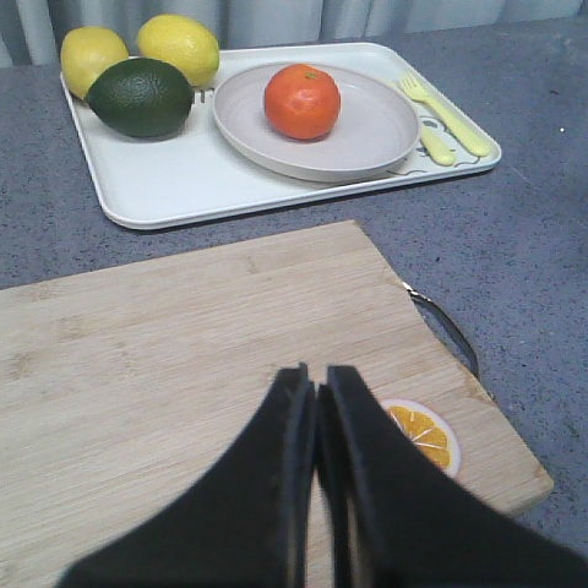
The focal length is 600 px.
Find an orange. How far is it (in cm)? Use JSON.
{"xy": [303, 101], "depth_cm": 52.9}
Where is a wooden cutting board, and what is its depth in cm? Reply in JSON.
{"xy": [85, 395], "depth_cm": 33.1}
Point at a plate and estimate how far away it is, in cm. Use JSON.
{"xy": [373, 135], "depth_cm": 59.7}
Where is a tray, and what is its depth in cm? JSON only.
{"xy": [185, 178], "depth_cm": 50.4}
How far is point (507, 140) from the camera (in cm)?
63.2
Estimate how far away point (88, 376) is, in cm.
33.9
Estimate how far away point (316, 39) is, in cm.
76.4
